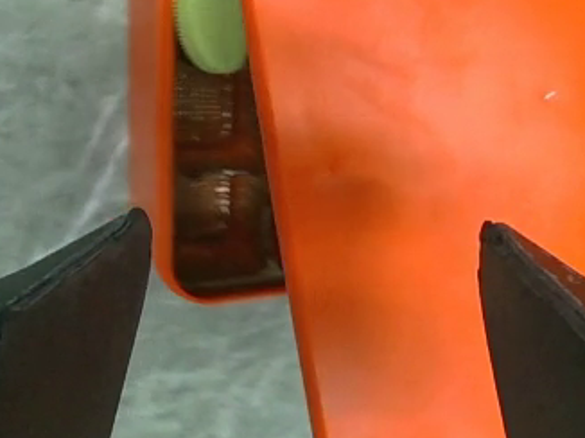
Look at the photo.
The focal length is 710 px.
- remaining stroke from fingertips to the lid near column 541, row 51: 3 in.
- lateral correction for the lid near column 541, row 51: Right.
